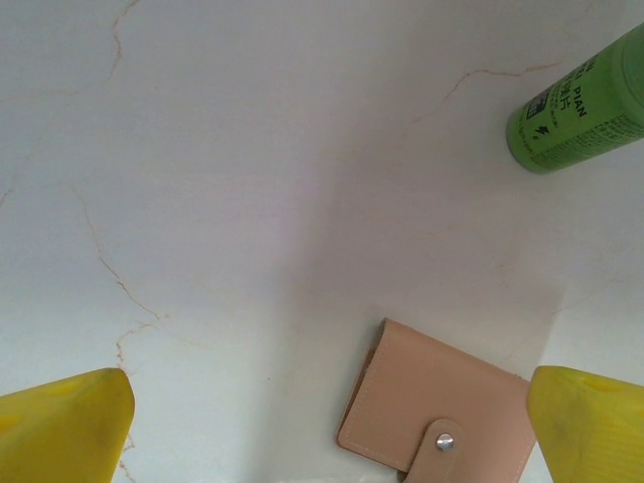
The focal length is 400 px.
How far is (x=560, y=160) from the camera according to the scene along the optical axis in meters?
0.23

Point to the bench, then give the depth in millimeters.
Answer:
[253, 151], 236 millimeters

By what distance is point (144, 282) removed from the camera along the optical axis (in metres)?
0.22

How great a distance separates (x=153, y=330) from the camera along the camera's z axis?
0.720ft

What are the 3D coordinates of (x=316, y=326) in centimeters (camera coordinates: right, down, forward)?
(-0.4, 5.0, 23.1)

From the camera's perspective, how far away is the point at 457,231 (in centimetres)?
24.8

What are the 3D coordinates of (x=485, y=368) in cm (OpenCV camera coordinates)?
(9.2, 7.3, 22.3)

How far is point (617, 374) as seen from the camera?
0.25m

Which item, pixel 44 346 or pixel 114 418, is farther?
pixel 44 346

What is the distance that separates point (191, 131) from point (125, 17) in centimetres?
8.0

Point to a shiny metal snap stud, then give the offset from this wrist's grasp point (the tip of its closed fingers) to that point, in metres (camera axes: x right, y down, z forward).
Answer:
(445, 442), offset (0.064, 0.072, 0.115)

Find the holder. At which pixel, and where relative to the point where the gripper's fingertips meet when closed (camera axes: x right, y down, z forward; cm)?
(437, 413), offset (6.1, 5.8, 12.0)

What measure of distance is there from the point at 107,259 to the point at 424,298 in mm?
185

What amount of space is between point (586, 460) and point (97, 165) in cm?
24.8

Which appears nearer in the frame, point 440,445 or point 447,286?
point 440,445

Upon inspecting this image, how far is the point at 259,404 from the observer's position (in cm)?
22.3

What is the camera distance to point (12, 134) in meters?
0.22

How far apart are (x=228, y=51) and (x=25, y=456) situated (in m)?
0.23

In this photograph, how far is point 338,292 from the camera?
23.5 cm
